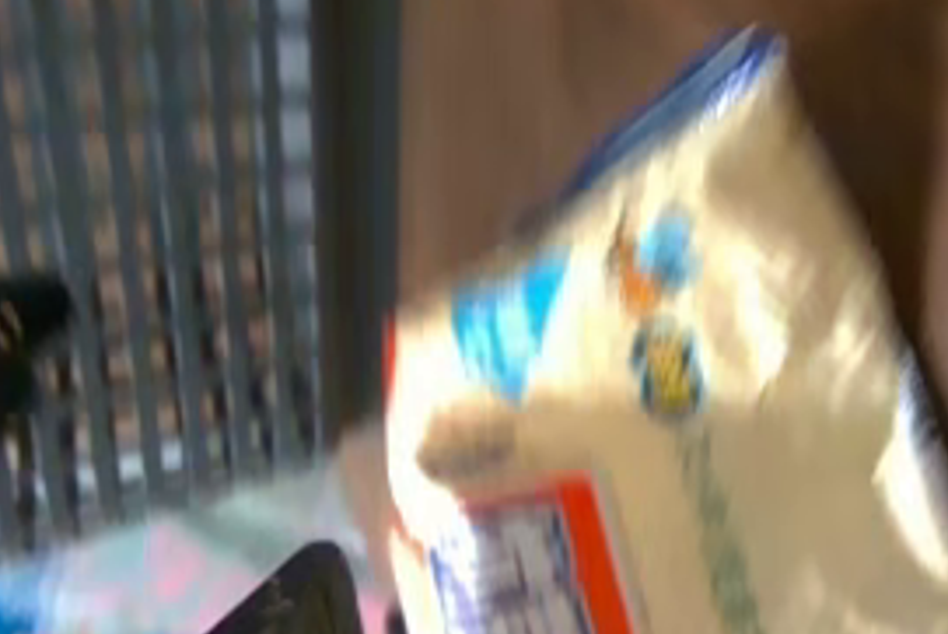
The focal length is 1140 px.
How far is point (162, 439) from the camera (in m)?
0.581
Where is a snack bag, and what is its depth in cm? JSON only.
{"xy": [683, 558], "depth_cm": 20.2}
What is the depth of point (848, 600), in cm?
19.8
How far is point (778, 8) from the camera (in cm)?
24.2
